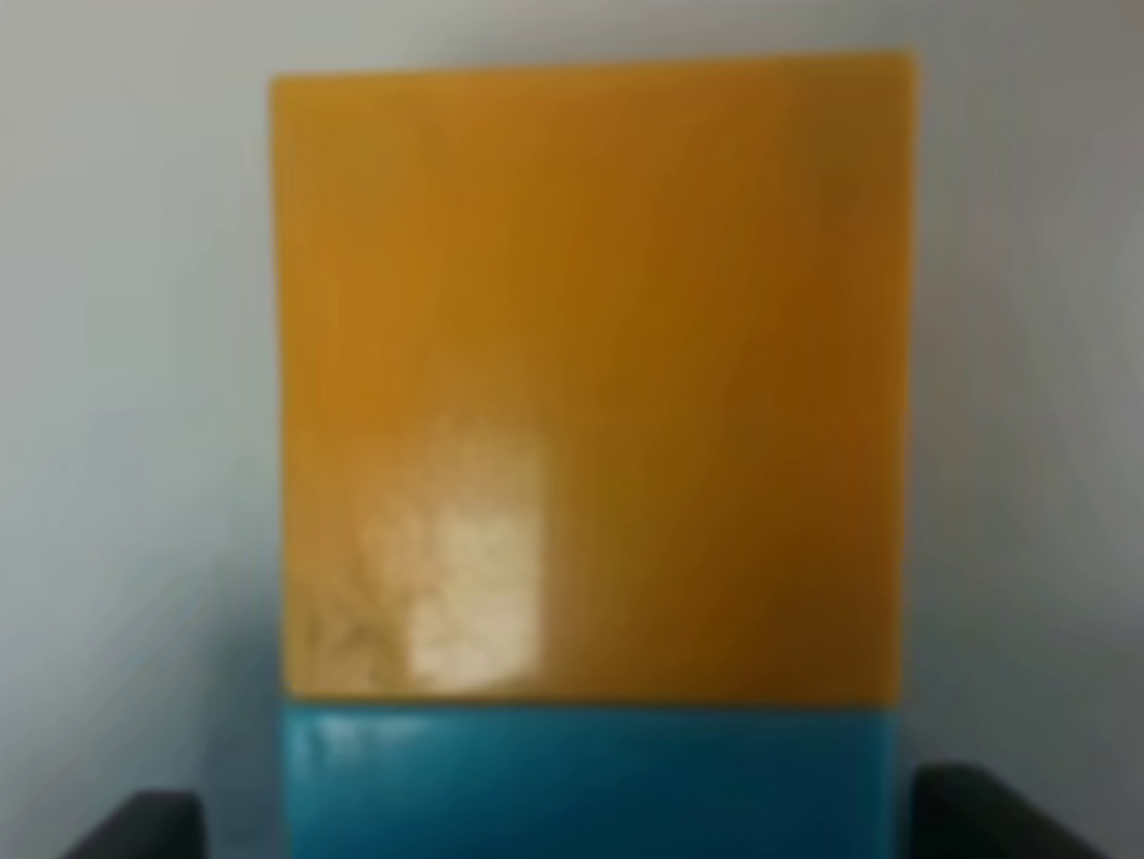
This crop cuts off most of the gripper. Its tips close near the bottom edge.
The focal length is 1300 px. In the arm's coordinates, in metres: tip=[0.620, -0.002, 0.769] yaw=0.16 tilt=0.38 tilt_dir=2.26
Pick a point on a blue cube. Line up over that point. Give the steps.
Blue cube: pixel (583, 845)
Going straight down, the gripper lands at: (528, 840)
Offset right in the picture ≈ 0.007 m
Offset up in the picture ≈ 0.008 m
Picture right, in the arm's axes = (cos(yaw), sin(yaw)) = (cos(0.16), sin(0.16)) = (0.987, 0.159)
Picture up, in the arm's axes = (-sin(yaw), cos(yaw)) = (-0.159, 0.987)
Move = offset right × picture right + offset up × picture up = 0.007 × (0.987, 0.159) + 0.008 × (-0.159, 0.987) = (0.006, 0.009) m
Target = tip + move = (0.620, -0.002) + (0.006, 0.009) = (0.626, 0.007) m
Distance to move = √(0.006² + 0.009²) = 0.011 m
Lined up before moving (within 0.02 m)? 0.011 < 0.02, so yes
